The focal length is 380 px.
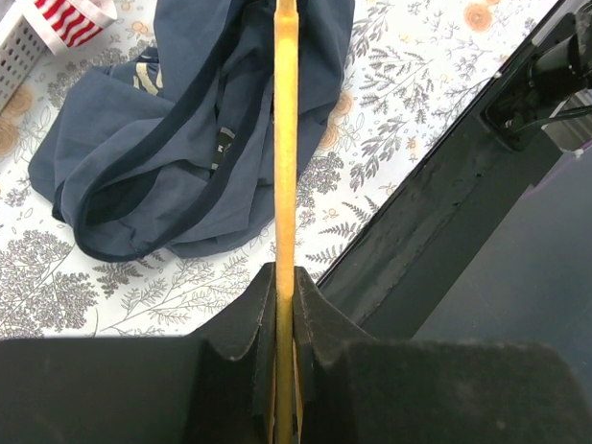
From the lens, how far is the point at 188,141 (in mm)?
307

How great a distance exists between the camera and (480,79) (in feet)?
1.54

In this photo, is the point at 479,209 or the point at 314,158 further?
the point at 479,209

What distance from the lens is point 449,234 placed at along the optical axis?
1.459 feet

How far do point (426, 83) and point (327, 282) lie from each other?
265mm

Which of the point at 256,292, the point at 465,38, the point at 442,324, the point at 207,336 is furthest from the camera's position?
the point at 465,38

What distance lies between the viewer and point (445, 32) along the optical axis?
18.32 inches

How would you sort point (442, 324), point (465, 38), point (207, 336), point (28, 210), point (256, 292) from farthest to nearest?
point (465, 38) > point (442, 324) > point (28, 210) > point (256, 292) > point (207, 336)

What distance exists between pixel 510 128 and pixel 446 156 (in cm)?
9.0

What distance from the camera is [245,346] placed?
0.231 feet

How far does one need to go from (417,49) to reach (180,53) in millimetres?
286

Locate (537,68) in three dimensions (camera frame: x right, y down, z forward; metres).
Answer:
(0.293, -0.186, 0.460)

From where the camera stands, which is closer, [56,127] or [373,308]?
[56,127]

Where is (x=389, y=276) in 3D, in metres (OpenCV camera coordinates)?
(0.105, 0.062, 0.425)

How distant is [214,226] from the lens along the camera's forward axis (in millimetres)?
327

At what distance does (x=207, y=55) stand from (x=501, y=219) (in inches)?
15.00

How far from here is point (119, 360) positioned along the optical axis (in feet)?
0.10

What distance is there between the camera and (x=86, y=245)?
0.32 metres

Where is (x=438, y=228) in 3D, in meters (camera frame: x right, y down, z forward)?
(0.166, 0.008, 0.443)

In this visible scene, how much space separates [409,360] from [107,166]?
1.037 ft

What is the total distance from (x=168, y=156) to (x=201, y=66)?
0.09 m

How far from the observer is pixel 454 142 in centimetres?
45.7

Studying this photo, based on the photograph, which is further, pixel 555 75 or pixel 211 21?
pixel 555 75
